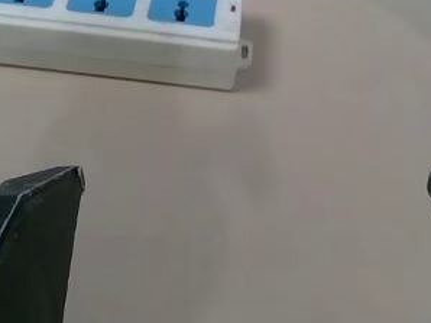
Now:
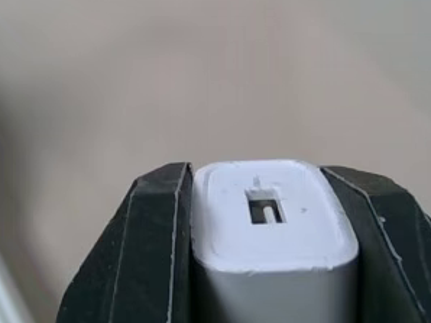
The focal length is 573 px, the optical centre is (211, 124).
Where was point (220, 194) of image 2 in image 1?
moved
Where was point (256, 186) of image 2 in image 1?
moved
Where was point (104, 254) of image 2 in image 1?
on the gripper
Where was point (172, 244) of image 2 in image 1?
on the gripper
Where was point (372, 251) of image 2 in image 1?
on the gripper
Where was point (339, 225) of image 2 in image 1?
moved
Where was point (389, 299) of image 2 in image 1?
on the gripper
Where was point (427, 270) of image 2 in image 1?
on the gripper
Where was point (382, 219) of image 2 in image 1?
on the gripper
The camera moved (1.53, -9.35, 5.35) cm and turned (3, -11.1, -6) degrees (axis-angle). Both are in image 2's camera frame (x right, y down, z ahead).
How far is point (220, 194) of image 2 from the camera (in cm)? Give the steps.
Match in image 1: it moved, so can't triangulate
Depth ~ 8.5 cm
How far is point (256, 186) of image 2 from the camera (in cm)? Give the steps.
Match in image 1: it moved, so can't triangulate
Depth ~ 8.6 cm
